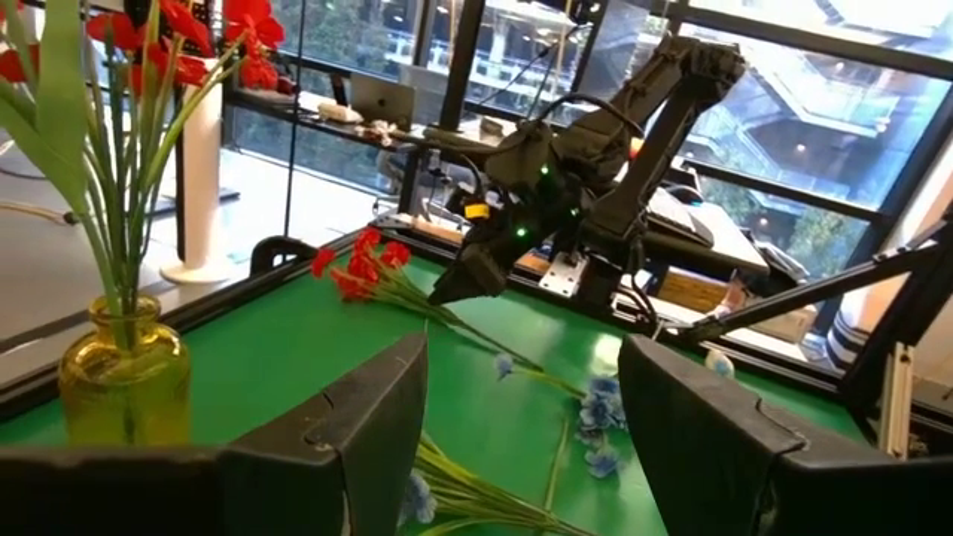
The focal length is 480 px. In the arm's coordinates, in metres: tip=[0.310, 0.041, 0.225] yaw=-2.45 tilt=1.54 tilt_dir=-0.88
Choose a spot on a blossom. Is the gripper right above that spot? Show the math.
Blossom: pixel (419, 506)
Going straight down, the gripper lands: below the image
Error right in the image ≈ -0.004 m
Error up in the image ≈ 0.124 m
Image right, in the arm's axes = (cos(yaw), sin(yaw)) = (cos(-2.45), sin(-2.45)) = (-0.770, -0.638)
Image up, in the arm's axes = (-sin(yaw), cos(yaw)) = (0.638, -0.770)
Move = error right * image right + error up * image up = -0.004 * (-0.770, -0.638) + 0.124 * (0.638, -0.770) = (0.082, -0.093) m
New position = tip + move = (0.310, 0.041) + (0.082, -0.093) = (0.392, -0.052) m
Length of the move = sqrt(0.082^2 + (-0.093)^2) = 0.124 m
Lined up (within 0.02 m)? 0.124 >= 0.02, so no
